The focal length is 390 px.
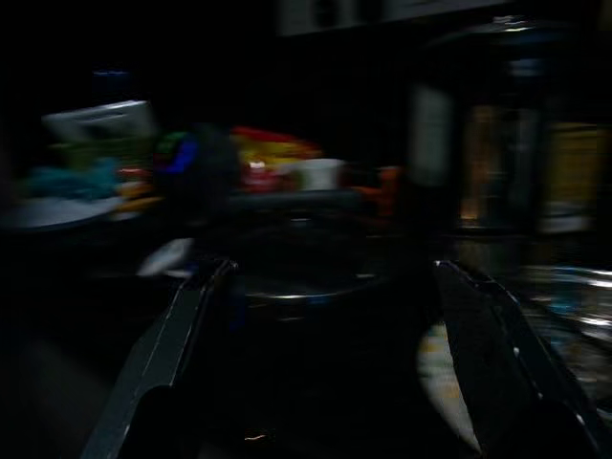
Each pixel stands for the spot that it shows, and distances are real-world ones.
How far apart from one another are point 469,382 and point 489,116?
14.68 inches

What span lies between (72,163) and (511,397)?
945 millimetres

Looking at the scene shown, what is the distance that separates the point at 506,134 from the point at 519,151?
2.7 centimetres

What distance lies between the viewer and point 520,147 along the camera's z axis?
408mm

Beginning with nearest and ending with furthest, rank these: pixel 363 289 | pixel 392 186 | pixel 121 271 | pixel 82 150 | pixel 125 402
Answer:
1. pixel 125 402
2. pixel 363 289
3. pixel 121 271
4. pixel 392 186
5. pixel 82 150

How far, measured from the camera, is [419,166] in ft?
1.572

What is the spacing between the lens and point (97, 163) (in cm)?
81.0

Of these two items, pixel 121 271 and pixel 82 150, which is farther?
pixel 82 150

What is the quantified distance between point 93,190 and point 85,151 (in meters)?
0.136

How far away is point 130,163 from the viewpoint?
2.684ft

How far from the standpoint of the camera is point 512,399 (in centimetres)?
6.9

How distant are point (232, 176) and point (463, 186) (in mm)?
361

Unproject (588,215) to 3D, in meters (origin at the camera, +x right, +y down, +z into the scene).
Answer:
(0.380, -0.014, 0.524)

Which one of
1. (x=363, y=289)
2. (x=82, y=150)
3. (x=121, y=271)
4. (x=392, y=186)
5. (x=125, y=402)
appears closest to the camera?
(x=125, y=402)

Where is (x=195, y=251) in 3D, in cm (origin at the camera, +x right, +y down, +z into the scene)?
(-14.5, 3.3, 49.4)

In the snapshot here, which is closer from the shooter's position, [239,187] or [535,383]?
[535,383]

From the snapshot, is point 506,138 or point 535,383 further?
point 506,138

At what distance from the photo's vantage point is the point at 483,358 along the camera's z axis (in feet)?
0.261

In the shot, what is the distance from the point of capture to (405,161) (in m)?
0.532

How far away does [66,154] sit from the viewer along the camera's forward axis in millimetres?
820

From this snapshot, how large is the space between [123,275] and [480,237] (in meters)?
0.422

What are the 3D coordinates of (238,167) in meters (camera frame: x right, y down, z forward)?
(-0.119, -0.098, 0.652)

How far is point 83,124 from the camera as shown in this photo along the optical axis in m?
0.762
